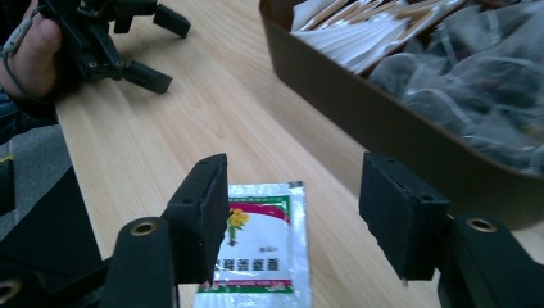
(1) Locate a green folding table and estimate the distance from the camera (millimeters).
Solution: There isn't a green folding table in this view.
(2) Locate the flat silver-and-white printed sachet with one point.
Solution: (x=262, y=248)
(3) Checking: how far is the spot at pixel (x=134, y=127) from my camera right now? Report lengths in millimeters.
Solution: The depth is 272 millimeters.
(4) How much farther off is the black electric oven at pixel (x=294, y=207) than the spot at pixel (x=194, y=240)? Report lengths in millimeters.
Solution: There isn't a black electric oven in this view.
